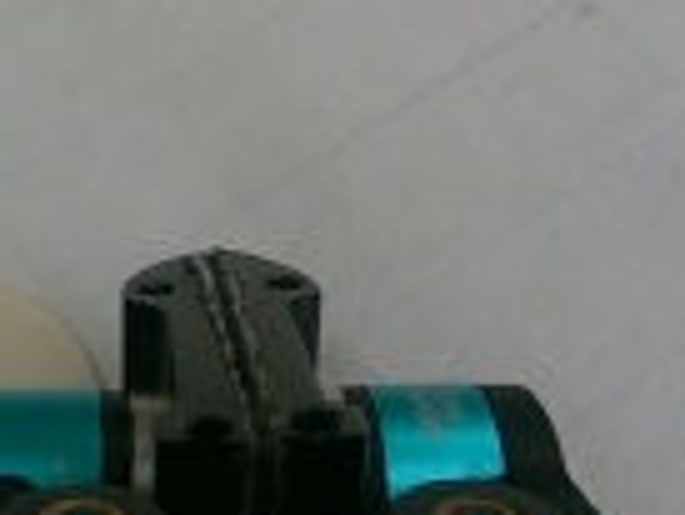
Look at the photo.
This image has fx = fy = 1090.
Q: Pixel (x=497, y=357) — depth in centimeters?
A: About 11.5 cm from the camera.
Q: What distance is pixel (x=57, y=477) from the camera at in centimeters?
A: That's 7.1 cm.
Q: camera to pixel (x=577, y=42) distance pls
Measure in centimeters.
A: Pixel (x=577, y=42) sits about 13.4 cm away.
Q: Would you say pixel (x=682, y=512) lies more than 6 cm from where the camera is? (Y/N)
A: Y
